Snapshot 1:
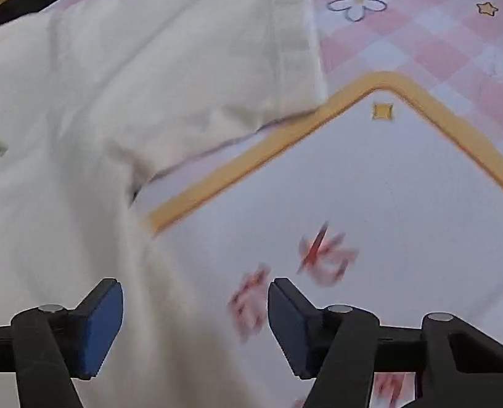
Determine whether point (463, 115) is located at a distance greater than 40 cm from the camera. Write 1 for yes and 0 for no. 0
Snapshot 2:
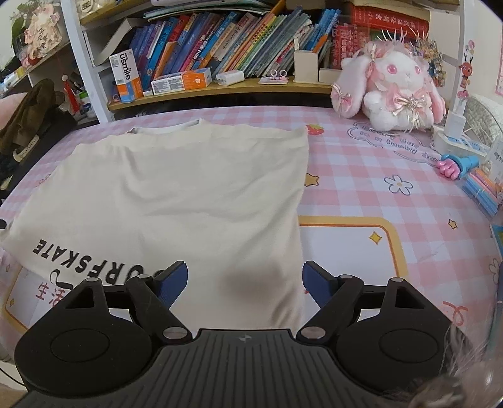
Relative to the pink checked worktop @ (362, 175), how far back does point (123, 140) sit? 14.8 cm
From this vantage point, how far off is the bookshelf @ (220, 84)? 49.7 cm
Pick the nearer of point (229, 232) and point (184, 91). point (229, 232)
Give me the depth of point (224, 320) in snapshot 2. 17.9 cm
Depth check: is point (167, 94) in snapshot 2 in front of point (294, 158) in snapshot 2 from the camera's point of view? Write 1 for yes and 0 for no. 0
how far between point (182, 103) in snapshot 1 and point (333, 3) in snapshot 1 13.3 cm
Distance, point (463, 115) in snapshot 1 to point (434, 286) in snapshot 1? 10.0 cm
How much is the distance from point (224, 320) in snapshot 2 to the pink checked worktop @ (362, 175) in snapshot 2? 24.5 cm
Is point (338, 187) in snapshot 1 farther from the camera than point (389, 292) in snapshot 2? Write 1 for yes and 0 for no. 1
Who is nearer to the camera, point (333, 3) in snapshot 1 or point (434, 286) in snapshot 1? point (434, 286) in snapshot 1
